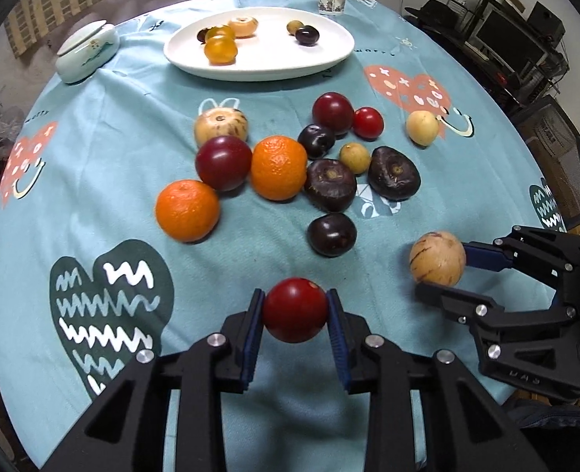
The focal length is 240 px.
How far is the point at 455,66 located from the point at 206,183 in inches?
19.96

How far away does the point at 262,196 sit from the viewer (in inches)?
7.01

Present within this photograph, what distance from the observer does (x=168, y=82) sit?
219mm

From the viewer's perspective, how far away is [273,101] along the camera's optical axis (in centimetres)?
21.4

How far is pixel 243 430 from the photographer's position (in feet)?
0.38

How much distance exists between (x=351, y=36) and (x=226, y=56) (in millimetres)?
174

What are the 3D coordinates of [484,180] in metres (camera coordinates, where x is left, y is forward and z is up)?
(-0.235, 0.214, 0.067)

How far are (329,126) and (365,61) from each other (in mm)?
186

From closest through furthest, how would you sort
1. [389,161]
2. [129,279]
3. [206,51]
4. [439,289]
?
[439,289], [129,279], [389,161], [206,51]

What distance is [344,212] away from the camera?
0.18 m

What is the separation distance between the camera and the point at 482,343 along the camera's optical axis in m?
0.08

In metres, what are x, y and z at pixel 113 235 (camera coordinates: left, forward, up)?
(0.141, 0.154, 0.000)

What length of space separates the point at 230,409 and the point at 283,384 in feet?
0.13

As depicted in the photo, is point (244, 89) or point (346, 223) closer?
point (346, 223)

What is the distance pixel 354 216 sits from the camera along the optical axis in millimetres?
183

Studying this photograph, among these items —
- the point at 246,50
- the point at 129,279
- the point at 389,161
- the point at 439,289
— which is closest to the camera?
the point at 439,289

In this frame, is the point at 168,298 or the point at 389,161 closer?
the point at 168,298

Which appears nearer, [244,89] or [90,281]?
[90,281]

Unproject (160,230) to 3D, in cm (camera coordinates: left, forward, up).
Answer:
(9.7, 16.2, 0.4)

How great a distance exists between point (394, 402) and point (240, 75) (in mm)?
259

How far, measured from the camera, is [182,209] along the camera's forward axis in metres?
0.14

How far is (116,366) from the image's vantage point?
0.400 ft

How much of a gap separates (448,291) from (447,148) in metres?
0.20
